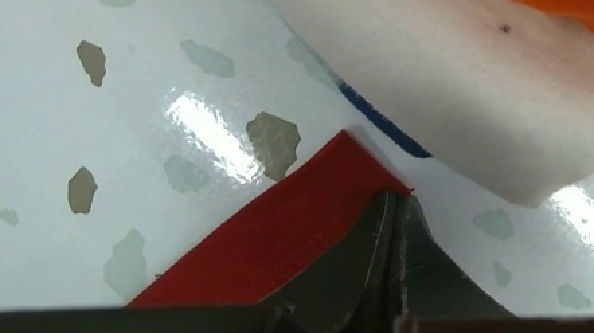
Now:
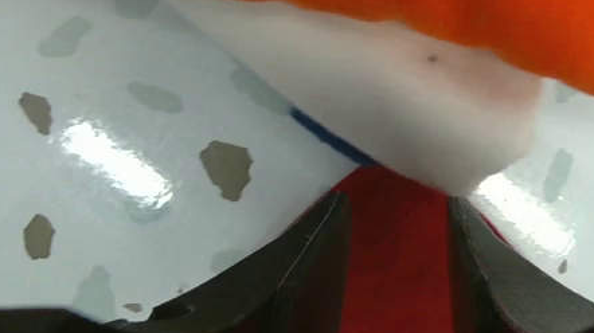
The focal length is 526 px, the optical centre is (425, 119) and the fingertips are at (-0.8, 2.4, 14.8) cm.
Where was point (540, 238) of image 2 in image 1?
out of view
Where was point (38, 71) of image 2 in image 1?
[97, 20]
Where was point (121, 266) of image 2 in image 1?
[156, 233]
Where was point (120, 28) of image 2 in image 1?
out of view
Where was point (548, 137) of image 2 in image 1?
out of view
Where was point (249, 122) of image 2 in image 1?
[300, 96]
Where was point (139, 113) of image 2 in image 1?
[190, 74]
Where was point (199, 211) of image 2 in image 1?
[240, 186]
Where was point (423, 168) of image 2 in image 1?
[481, 165]
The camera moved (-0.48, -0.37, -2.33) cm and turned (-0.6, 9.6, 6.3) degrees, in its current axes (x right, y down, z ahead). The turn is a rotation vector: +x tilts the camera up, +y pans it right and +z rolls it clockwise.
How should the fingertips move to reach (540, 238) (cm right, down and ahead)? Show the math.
In image 1: out of view, so can't triangulate
Depth ≈ 18.8 cm
Right of the camera = (x - centre x) × depth / focal length = (540 - 425) × 18.8 / 526 = 4.1 cm
Down from the camera = (y - centre y) × depth / focal length = (238 - 119) × 18.8 / 526 = 4.3 cm
From the fingertips = (right, down, depth) - fingertips = (4.1, 4.3, 18.8) - (-0.8, 2.4, 14.8) = (4.9, 1.9, 4.0) cm
Between the fingers? no
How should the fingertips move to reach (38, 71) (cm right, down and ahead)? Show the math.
In image 1: (97, 20)
Lens distortion: small
Corrected for the turn = (97, 20) rotated by (0.6, -9.6, -6.3) degrees = (-53, 47)
Parallax in x = -53 - 38 = -91 px
Pixels from centre = -53 - 425 = -478 px
Depth = (focal length × move right - pixels from centre × move ahead) / parallax = (526 × (-0.48) - (-478) × (-2.33)) / (-91) = (-252.48 - 1113.74) / (-91) = -1366.22 / (-91) = 15.0 cm
Right of the camera = (x - centre x) × depth / focal length = (38 - 425) × 15.0 / 526 = -11.0 cm
Down from the camera = (y - centre y) × depth / focal length = (71 - 119) × 15.0 / 526 = -1.4 cm
From the fingertips = (right, down, depth) - fingertips = (-11.0, -1.4, 15.0) - (-0.8, 2.4, 14.8) = (-10.2, -3.8, 0.2) cm
Between the fingers? no
